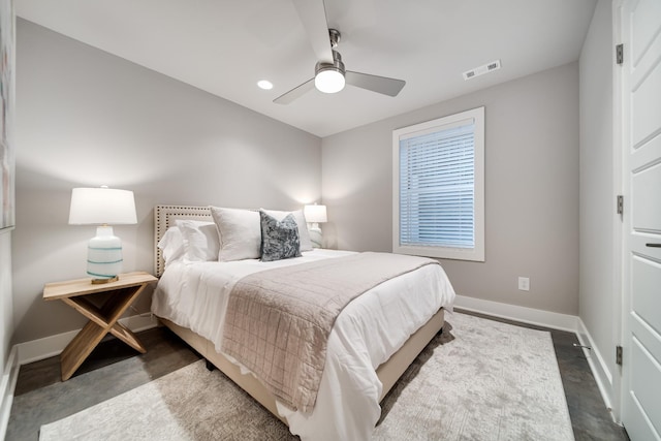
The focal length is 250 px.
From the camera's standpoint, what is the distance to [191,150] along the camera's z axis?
2.67 metres

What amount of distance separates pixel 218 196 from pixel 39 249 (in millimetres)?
1454

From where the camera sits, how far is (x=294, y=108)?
3229 millimetres

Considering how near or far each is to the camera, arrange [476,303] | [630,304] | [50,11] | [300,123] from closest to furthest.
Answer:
[630,304], [50,11], [476,303], [300,123]

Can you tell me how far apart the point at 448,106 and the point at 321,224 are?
2493mm

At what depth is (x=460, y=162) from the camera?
2939 mm

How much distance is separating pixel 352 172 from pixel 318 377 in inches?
128

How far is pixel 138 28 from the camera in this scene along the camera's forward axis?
1.89m

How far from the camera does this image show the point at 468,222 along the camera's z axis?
2.88 metres

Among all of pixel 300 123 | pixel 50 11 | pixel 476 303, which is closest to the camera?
pixel 50 11

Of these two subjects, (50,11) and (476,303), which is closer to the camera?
(50,11)

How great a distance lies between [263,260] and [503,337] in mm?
2218

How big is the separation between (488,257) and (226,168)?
3201 millimetres

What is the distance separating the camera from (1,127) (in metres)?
1.06

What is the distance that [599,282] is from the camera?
1674mm

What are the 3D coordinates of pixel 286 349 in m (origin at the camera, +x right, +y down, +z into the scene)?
(-0.19, 0.57, 1.08)

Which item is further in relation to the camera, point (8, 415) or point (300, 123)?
point (300, 123)

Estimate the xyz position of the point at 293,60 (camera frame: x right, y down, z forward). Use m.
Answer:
(-0.34, -1.46, 2.24)

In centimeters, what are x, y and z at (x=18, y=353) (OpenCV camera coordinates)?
(-223, 95, 175)

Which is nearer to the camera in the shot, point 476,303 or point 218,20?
point 218,20

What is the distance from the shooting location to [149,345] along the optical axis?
2.04 m

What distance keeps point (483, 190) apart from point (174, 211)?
10.9 ft

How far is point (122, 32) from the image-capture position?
75.9 inches
